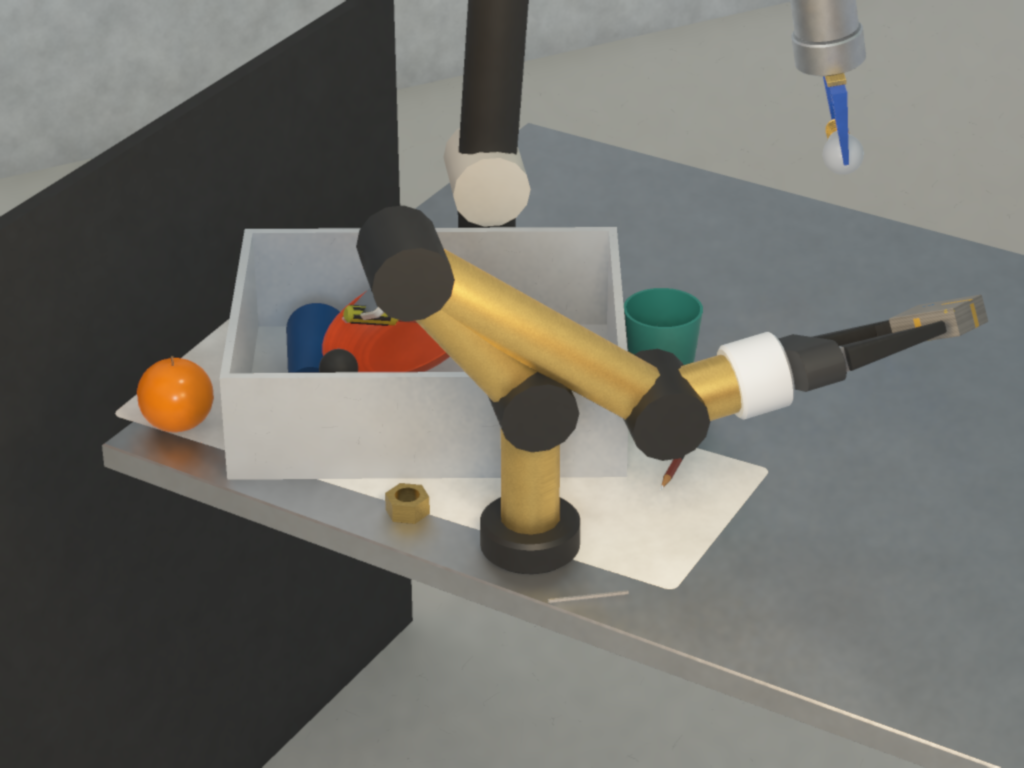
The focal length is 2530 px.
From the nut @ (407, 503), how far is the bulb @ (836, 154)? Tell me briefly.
Around 0.68 m.
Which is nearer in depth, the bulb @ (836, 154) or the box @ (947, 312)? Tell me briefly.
It looks like the box is nearer.
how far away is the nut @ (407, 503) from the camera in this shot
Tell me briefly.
Depth: 2.46 m.
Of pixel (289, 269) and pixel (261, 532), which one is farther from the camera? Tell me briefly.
I'd go with pixel (261, 532).
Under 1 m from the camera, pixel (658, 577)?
No.
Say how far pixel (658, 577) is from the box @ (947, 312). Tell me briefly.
Looks like 0.37 m.
